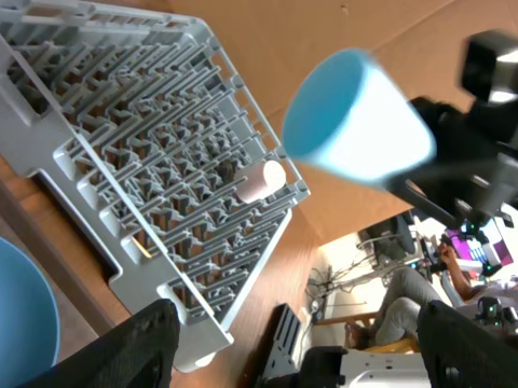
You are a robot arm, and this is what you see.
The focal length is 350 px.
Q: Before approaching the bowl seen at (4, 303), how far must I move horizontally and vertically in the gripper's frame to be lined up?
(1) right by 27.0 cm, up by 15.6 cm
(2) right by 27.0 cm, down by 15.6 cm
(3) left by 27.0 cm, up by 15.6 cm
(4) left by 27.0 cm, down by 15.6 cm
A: 4
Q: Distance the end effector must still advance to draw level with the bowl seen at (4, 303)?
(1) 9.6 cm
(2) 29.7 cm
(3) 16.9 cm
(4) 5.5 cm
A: 3
